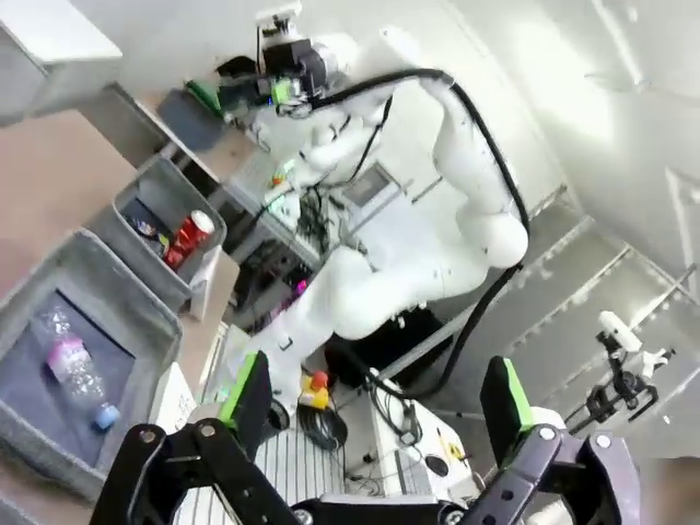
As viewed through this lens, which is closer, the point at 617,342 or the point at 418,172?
the point at 617,342

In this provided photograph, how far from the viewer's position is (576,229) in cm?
305.8

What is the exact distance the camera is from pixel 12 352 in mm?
338

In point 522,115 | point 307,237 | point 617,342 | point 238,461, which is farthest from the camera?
point 522,115

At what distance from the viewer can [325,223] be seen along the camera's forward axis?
2.270 m

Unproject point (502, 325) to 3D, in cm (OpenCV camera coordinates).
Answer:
(121.8, 45.8, 300.9)

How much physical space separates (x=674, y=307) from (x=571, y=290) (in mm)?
861

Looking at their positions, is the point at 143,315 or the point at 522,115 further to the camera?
the point at 522,115

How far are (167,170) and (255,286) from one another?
5.517 feet

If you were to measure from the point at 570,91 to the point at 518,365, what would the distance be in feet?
6.525

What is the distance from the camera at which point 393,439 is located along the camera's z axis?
1043mm

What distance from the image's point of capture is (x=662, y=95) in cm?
143.4

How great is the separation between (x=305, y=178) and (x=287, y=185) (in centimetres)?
10.9

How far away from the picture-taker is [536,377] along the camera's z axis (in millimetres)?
2534

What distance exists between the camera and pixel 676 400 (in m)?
1.724

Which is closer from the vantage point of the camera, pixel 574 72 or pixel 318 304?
pixel 318 304

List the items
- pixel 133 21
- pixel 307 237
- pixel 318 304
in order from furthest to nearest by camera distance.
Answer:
pixel 133 21 → pixel 307 237 → pixel 318 304

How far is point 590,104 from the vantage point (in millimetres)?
2096

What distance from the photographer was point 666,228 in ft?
6.806

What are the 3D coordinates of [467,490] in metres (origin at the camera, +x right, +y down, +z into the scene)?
(0.370, 0.705, 1.086)

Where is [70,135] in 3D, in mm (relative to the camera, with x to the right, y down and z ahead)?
(-611, -290, 677)

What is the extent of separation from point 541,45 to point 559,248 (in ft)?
5.572

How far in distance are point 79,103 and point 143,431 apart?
3052 millimetres
